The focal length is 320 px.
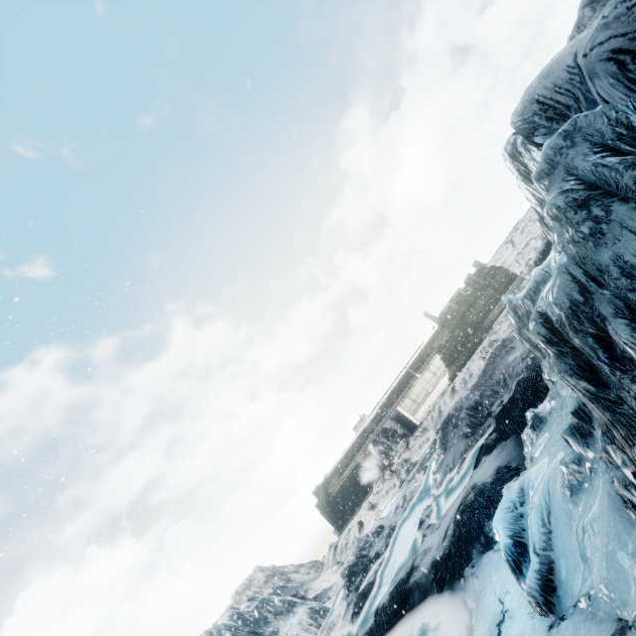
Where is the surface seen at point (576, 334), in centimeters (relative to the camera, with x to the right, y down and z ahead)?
(307, 19, 380)

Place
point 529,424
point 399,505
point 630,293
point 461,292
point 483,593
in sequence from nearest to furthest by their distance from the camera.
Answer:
point 630,293
point 483,593
point 529,424
point 399,505
point 461,292

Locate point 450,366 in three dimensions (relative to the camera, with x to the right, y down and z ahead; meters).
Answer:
(13.76, 5.01, 33.19)

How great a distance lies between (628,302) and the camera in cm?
327

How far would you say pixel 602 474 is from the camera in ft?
16.1

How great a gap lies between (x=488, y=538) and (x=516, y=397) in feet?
16.2

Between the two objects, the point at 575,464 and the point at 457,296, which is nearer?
the point at 575,464

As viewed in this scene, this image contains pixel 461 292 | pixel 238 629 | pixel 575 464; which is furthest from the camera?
pixel 461 292

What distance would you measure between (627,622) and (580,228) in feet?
16.2

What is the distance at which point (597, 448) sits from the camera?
5.06 m

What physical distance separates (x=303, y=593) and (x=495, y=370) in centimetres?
2331

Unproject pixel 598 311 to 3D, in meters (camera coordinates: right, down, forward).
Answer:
(3.11, -0.06, 3.54)

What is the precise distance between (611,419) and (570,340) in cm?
102

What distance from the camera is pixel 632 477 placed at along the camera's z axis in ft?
13.1

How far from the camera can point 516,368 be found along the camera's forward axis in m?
15.6

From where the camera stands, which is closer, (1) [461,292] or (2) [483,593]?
(2) [483,593]

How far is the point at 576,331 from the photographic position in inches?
149

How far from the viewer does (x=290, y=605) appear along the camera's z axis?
2398 centimetres

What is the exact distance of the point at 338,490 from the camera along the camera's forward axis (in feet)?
113

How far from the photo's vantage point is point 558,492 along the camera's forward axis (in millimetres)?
6154

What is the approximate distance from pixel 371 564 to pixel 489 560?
1283 cm

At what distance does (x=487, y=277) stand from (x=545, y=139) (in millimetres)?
32888
